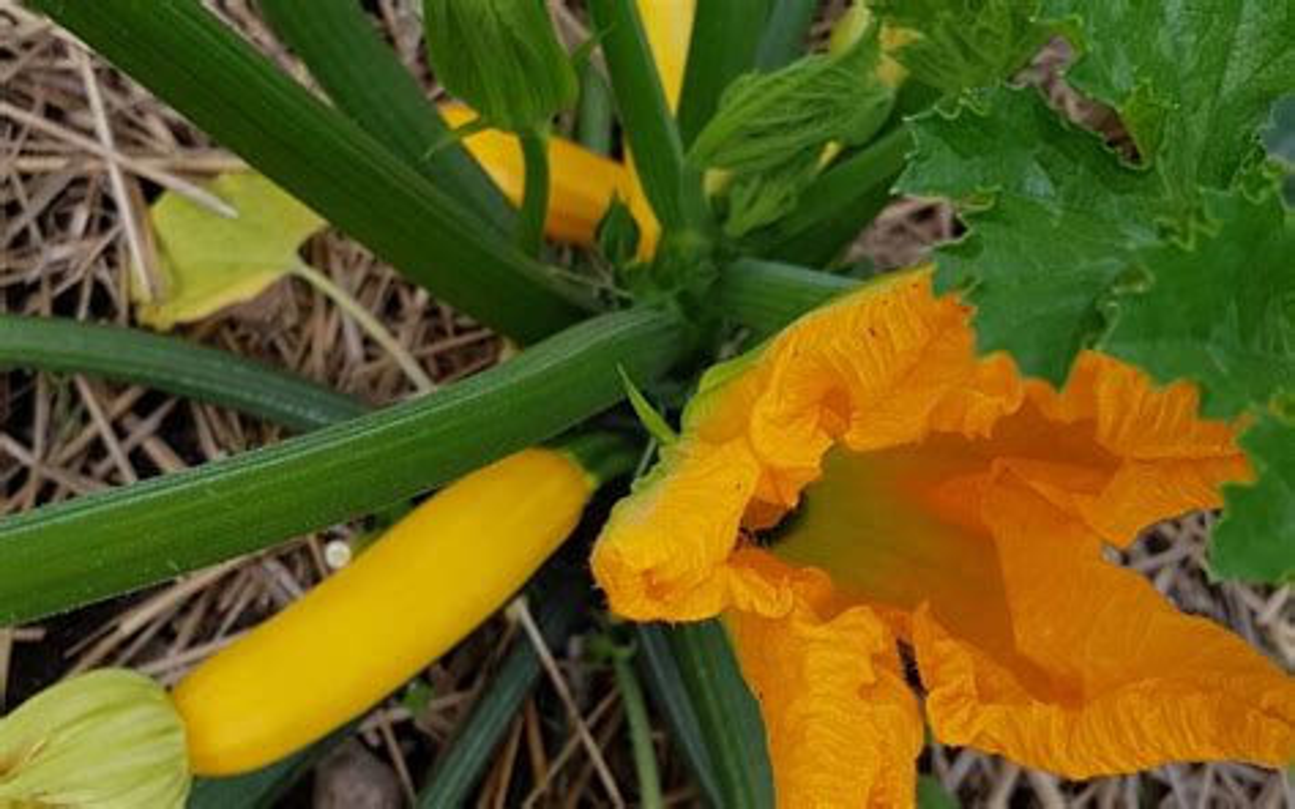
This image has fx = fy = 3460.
Wider than 0.63 inches? I mean the yellow squash seen at (381, 613). Yes.
What gripper opening do I need for the green stem seen at (837, 203)? Use inches. A rough figure will do. Use a full sentence. The real width of the green stem seen at (837, 203) is roughly 1 inch.
How wide do my fingers need to spread to hold the flower petal seen at (1143, 446)? Use inches. A rough figure will do. Use a full sentence. The flower petal seen at (1143, 446) has a width of 2 inches.
How long is the yellow squash seen at (381, 613) in actual size? Use inches. A rough figure will do. Use a full sentence. The longest side of the yellow squash seen at (381, 613) is approximately 6 inches.
Identify the one closer to the camera: the flower petal seen at (1143, 446) or the yellow squash seen at (381, 613). Use a full sentence. Between the flower petal seen at (1143, 446) and the yellow squash seen at (381, 613), the one that comes first in depth is the flower petal.
Identify the one closer to the camera: the green stem seen at (837, 203) or the green leaf seen at (1031, 222). Use a full sentence. Of the green stem seen at (837, 203) and the green leaf seen at (1031, 222), the shallower in depth is the green leaf.
